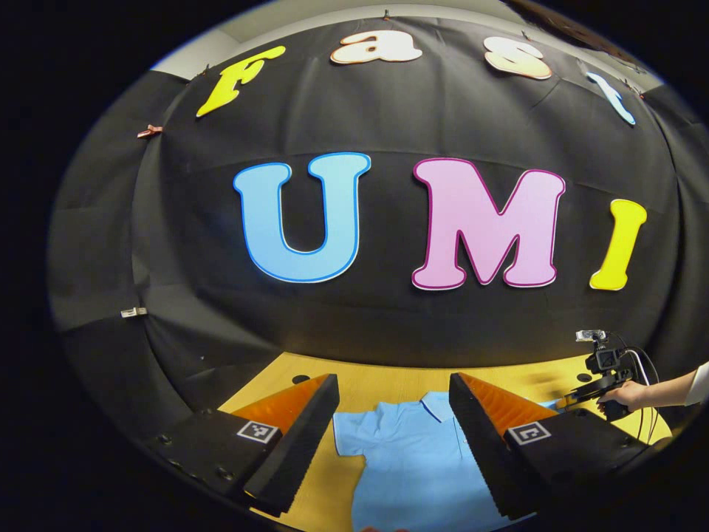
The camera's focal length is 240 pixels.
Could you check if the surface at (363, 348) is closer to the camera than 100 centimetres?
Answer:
yes
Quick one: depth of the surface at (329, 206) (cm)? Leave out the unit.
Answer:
48.2
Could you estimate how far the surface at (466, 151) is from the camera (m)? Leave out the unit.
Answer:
0.391
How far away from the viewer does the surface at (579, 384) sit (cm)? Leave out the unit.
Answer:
35.8
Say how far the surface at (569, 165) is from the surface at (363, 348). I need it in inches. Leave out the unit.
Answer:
30.3
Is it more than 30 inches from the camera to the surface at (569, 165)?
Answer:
no
